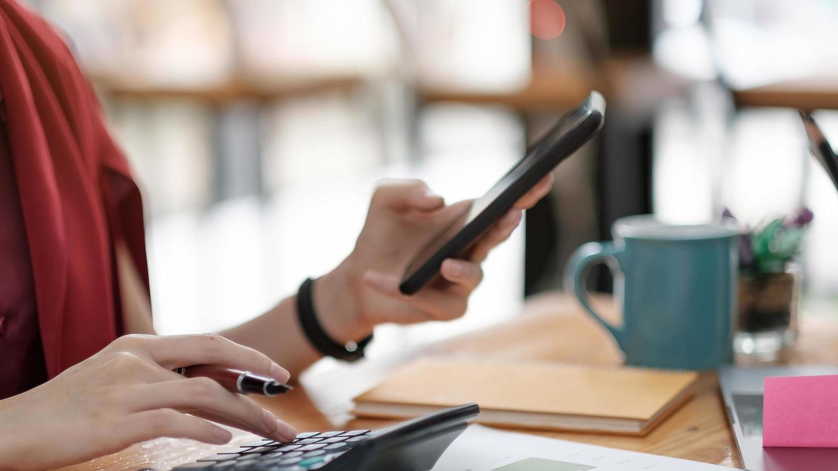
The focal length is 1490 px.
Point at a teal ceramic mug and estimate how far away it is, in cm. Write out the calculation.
Location: (668, 290)
Edge pixels: (613, 237), (731, 355)
Apparent size = √((731 − 613)² + (355 − 237)²) = 167 px
True size ≈ 11.2 cm
Depth = focal length × true size / apparent size = 1490 × 11.2 / 167 = 99.9 cm
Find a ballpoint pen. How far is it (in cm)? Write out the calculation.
Location: (235, 379)
Edge pixels: (173, 369), (291, 389)
Apparent size = √((291 − 173)² + (389 − 369)²) = 120 px
True size ≈ 6.2 cm
Depth = focal length × true size / apparent size = 1490 × 6.2 / 120 = 77.0 cm
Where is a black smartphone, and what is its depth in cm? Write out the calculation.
Location: (508, 191)
Edge pixels: (401, 290), (605, 99)
Apparent size = √((605 − 401)² + (290 − 99)²) = 279 px
True size ≈ 17.1 cm
Depth = focal length × true size / apparent size = 1490 × 17.1 / 279 = 91.3 cm
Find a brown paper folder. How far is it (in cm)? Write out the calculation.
Location: (533, 393)
Edge pixels: (363, 393), (688, 396)
Apparent size = √((688 − 363)² + (396 − 393)²) = 325 px
True size ≈ 19.9 cm
Depth = focal length × true size / apparent size = 1490 × 19.9 / 325 = 91.2 cm
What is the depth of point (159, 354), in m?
0.779
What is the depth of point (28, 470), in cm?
77.9
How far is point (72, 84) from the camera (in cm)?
107.1
